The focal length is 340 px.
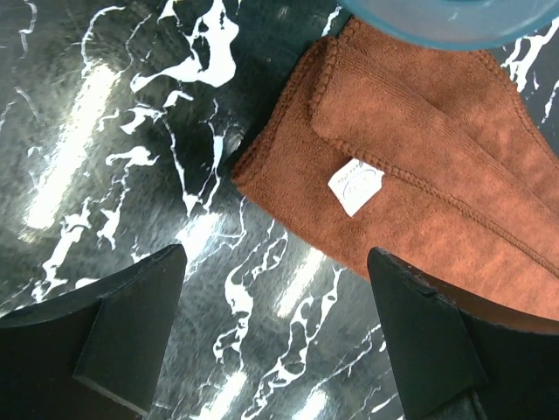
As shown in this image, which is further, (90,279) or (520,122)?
(520,122)

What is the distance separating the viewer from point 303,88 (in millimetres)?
171

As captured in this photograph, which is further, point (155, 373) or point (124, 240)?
point (124, 240)

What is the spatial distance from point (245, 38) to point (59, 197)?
0.12 metres

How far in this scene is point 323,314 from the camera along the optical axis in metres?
0.23

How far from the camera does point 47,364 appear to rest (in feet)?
0.20

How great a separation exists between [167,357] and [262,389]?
0.08 m

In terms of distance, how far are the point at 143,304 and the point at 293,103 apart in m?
0.12

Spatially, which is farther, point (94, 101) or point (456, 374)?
point (94, 101)

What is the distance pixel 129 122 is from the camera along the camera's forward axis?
161 mm

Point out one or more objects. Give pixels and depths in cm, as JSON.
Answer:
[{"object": "tray", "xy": [437, 17], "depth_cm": 10.4}, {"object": "brown towel", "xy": [437, 201], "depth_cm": 21.9}]

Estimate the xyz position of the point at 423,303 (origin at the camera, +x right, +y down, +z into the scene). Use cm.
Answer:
(4.1, 2.6, 9.6)

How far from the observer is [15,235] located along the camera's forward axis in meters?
0.17

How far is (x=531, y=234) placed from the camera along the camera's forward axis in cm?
26.0

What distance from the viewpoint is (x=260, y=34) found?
0.16 m

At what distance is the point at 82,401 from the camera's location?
2.89 inches

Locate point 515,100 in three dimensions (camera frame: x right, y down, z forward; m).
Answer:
(0.144, -0.069, 0.207)

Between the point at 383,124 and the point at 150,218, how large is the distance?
134 mm
